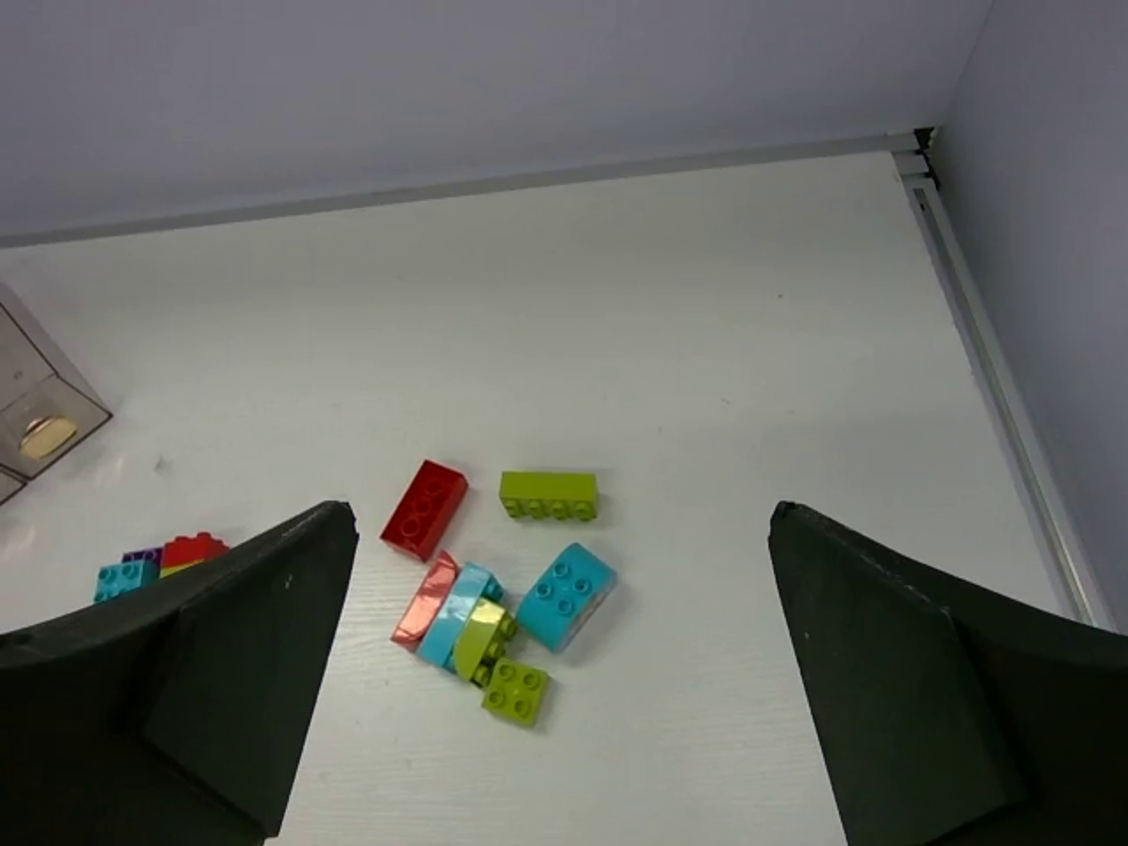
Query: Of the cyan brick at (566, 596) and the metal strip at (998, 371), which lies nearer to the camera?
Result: The cyan brick
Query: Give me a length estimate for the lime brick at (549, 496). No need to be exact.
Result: 0.06 meters
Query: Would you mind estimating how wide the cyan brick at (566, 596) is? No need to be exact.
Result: 0.04 meters
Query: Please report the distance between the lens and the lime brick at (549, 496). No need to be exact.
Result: 0.45 meters
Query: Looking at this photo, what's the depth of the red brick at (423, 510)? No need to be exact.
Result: 0.48 meters
